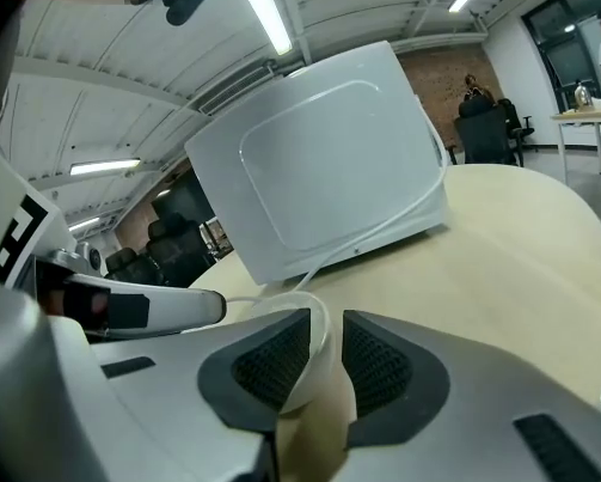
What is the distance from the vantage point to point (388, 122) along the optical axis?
0.148m

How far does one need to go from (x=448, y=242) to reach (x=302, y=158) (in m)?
0.200

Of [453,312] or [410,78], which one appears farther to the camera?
[410,78]

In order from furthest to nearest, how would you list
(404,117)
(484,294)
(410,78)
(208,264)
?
1. (410,78)
2. (208,264)
3. (404,117)
4. (484,294)

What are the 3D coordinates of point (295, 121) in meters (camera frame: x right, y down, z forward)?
(-0.008, -0.127, 0.169)

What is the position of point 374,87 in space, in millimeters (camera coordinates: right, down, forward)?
(73, -158, 138)

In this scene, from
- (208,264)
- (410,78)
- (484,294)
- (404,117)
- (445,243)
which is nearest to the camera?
(484,294)

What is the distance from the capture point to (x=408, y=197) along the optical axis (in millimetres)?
172

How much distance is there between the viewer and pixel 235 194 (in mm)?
220

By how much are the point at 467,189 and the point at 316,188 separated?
0.329m

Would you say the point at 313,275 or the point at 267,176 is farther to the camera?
the point at 313,275

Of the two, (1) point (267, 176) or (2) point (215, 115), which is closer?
(1) point (267, 176)

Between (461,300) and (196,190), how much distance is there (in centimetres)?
263.2

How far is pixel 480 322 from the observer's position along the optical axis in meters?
0.083

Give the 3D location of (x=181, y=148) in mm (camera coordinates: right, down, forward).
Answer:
(-2705, -1946, 3381)

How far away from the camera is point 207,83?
6.398 ft

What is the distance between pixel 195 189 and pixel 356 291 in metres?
2.544

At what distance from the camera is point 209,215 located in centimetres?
228.3

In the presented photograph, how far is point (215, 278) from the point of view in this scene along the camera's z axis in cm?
51.2

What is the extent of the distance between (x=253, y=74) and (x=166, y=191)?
2063mm

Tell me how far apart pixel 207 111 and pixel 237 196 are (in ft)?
10.557

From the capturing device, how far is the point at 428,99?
6.923ft

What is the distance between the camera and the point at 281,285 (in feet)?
0.962
